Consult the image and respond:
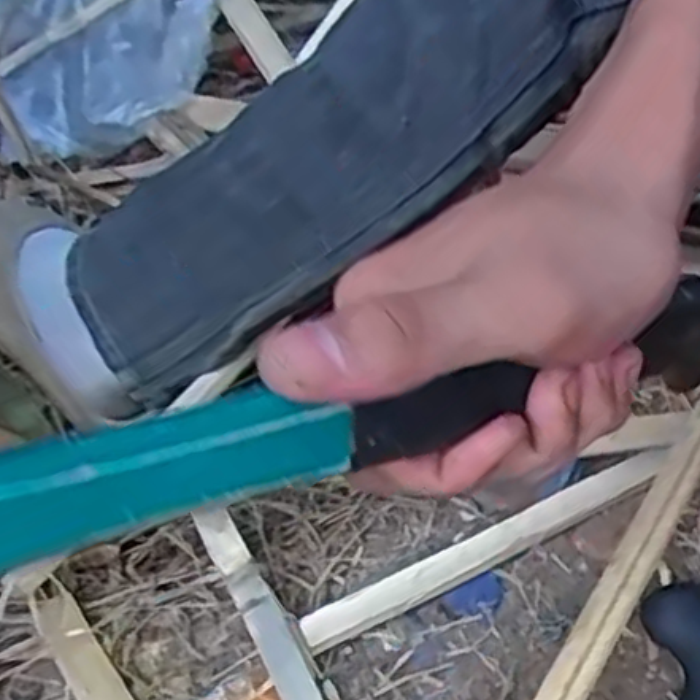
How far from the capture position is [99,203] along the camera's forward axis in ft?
2.732

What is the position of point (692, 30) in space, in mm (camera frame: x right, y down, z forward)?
(94, -87, 253)

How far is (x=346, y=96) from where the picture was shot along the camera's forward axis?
490 mm

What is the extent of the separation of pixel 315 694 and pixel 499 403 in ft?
0.872

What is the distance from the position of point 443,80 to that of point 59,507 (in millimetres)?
335

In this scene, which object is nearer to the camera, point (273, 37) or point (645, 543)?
point (645, 543)

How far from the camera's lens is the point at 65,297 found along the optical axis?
635mm

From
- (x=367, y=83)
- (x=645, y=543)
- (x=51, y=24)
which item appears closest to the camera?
(x=645, y=543)

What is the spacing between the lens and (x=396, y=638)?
0.476 m

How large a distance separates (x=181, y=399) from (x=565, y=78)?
0.302 metres

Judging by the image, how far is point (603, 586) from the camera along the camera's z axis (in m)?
0.400

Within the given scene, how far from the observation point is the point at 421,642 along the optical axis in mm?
476

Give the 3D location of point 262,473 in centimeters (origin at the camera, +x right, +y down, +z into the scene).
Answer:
(-1.8, 2.7, 20.2)

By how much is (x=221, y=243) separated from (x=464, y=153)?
171 mm

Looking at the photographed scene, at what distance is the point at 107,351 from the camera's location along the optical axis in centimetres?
62.6

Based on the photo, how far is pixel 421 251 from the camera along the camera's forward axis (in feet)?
0.781

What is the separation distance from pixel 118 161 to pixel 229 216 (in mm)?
358

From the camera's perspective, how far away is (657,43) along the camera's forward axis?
25.6cm

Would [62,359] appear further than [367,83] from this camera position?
Yes

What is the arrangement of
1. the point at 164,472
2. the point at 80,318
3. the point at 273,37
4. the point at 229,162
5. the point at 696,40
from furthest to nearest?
the point at 273,37, the point at 80,318, the point at 229,162, the point at 696,40, the point at 164,472

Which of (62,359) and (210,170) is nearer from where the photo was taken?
(210,170)

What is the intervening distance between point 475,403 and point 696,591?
30.1 centimetres

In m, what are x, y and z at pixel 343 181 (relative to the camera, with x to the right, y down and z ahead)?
(-0.002, -0.089, 0.516)
